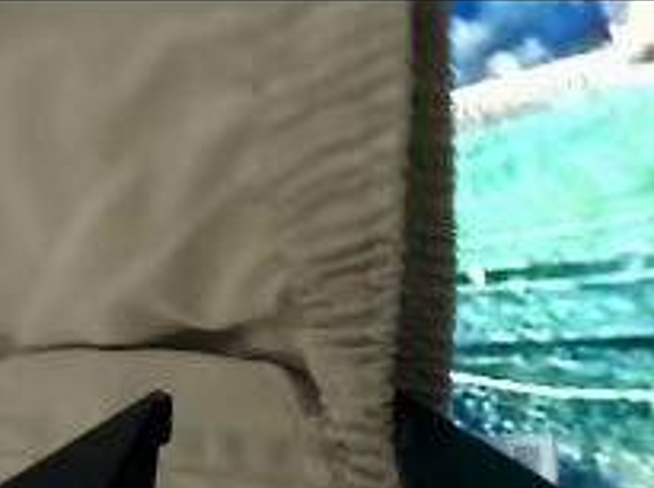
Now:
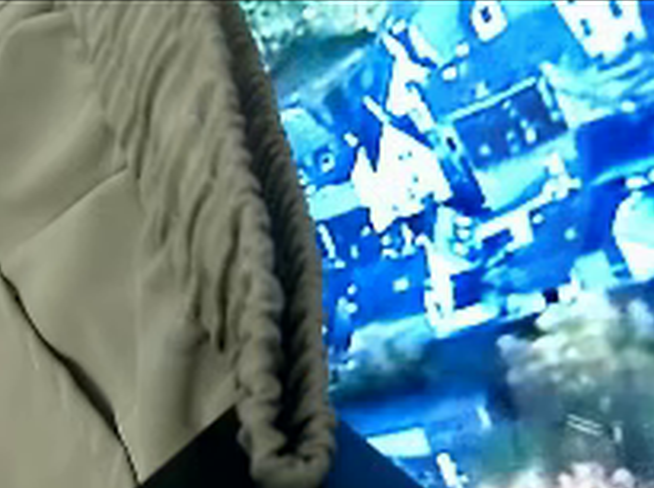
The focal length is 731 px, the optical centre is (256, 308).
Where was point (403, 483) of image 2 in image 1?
on the gripper
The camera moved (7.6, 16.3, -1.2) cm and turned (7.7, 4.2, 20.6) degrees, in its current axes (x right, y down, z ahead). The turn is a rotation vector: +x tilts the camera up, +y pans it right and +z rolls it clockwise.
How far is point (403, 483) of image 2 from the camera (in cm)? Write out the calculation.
In image 1: it moves with the camera, so can't triangulate
Depth ~ 11.7 cm
